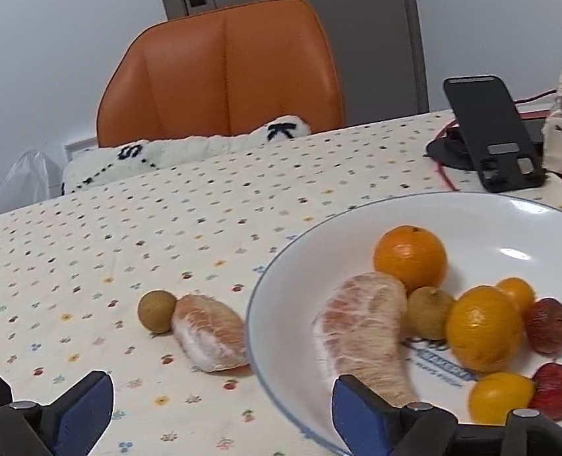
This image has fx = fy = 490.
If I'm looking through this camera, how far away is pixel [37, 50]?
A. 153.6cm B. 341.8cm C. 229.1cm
A. 153.6cm

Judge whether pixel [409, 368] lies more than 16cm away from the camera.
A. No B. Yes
B. Yes

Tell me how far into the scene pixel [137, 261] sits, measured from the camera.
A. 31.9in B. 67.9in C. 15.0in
C. 15.0in

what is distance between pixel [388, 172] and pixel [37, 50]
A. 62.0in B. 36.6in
A. 62.0in

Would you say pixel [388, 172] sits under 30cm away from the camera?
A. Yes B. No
B. No

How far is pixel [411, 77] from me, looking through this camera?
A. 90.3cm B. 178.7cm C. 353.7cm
B. 178.7cm

